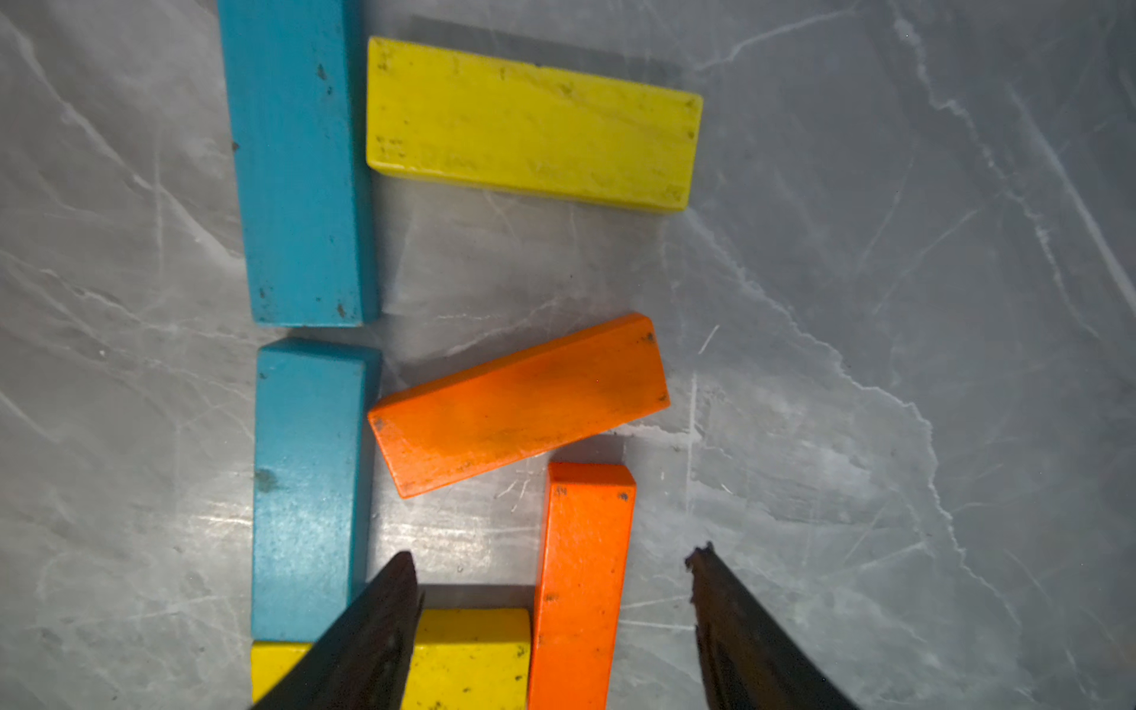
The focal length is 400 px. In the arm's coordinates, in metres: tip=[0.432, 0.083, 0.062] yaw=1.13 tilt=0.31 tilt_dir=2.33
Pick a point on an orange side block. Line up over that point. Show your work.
Orange side block: at (584, 584)
Spot straight below the gripper: (545, 491)
Error right in the image ≈ 0.014 m
Error up in the image ≈ -0.034 m
Image right, in the arm's axes = (cos(yaw), sin(yaw)) = (cos(1.13), sin(1.13)) = (0.427, 0.904)
Image up, in the arm's axes = (-sin(yaw), cos(yaw)) = (-0.904, 0.427)
Move = error right · image right + error up · image up = 0.014 · (0.427, 0.904) + (-0.034) · (-0.904, 0.427) = (0.037, -0.002) m
New position = tip + move = (0.432, 0.083) + (0.037, -0.002) = (0.469, 0.081) m
Length of the move = √(0.037² + (-0.002)²) = 0.037 m
Lined up before moving (within 0.02 m)? 0.037 ≥ 0.02, so no
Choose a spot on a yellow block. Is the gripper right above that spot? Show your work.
Yellow block: at (528, 123)
Spot straight below the gripper: (545, 491)
Error right in the image ≈ -0.004 m
Error up in the image ≈ 0.103 m
Image right, in the arm's axes = (cos(yaw), sin(yaw)) = (cos(1.13), sin(1.13)) = (0.427, 0.904)
Image up, in the arm's axes = (-sin(yaw), cos(yaw)) = (-0.904, 0.427)
Move = error right · image right + error up · image up = -0.004 · (0.427, 0.904) + 0.103 · (-0.904, 0.427) = (-0.095, 0.040) m
New position = tip + move = (0.432, 0.083) + (-0.095, 0.040) = (0.337, 0.123) m
Length of the move = √((-0.095)² + 0.040²) = 0.103 m
Lined up (within 0.02 m)? 0.103 ≥ 0.02, so no
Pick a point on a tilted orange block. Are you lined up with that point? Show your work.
Tilted orange block: at (522, 406)
Spot straight below the gripper: (545, 491)
Error right in the image ≈ -0.007 m
Error up in the image ≈ 0.028 m
Image right, in the arm's axes = (cos(yaw), sin(yaw)) = (cos(1.13), sin(1.13)) = (0.427, 0.904)
Image up, in the arm's axes = (-sin(yaw), cos(yaw)) = (-0.904, 0.427)
Move = error right · image right + error up · image up = -0.007 · (0.427, 0.904) + 0.028 · (-0.904, 0.427) = (-0.028, 0.006) m
New position = tip + move = (0.432, 0.083) + (-0.028, 0.006) = (0.404, 0.089) m
Length of the move = √((-0.028)² + 0.006²) = 0.029 m
Lined up (within 0.02 m)? 0.029 ≥ 0.02, so no
